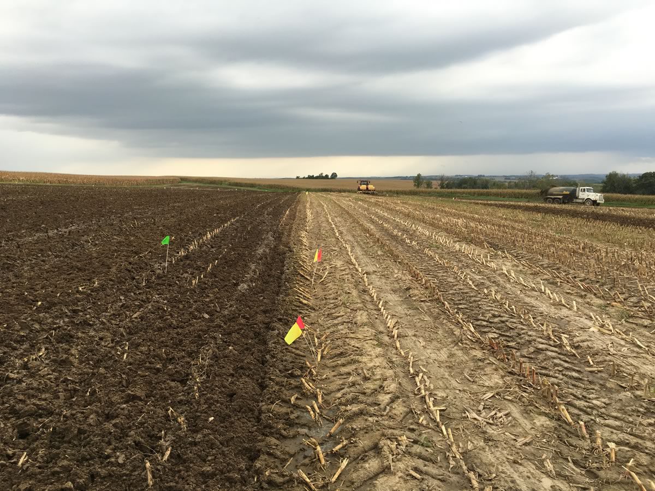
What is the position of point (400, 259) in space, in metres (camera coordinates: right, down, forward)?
(2.16, 0.43, 12.16)

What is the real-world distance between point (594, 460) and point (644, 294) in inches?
255

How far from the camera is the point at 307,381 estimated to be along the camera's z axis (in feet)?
17.5

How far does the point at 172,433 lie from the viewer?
161 inches

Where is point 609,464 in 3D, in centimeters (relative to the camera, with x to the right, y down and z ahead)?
(256, 199, 375)

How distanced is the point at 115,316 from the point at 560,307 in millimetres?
8129

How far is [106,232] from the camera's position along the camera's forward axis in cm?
1463

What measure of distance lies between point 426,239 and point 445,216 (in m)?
9.29

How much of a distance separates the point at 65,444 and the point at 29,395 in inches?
43.8

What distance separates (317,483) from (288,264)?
8.29 meters

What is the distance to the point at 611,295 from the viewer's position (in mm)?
8719

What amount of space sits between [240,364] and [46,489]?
2.57 metres

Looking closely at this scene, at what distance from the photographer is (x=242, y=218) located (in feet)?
71.7

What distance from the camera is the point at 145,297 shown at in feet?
26.1

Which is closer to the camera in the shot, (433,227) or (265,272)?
(265,272)

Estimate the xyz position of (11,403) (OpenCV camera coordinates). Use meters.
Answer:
(-3.30, 1.65, 4.31)

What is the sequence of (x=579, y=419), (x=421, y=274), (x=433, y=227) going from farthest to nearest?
(x=433, y=227) → (x=421, y=274) → (x=579, y=419)

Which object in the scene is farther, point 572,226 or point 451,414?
point 572,226

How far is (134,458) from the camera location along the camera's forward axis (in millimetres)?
3678

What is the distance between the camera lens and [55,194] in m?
30.0

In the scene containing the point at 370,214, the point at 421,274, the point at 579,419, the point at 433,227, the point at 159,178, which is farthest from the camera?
the point at 159,178

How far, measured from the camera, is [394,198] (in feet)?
153

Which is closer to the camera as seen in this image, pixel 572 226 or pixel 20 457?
pixel 20 457
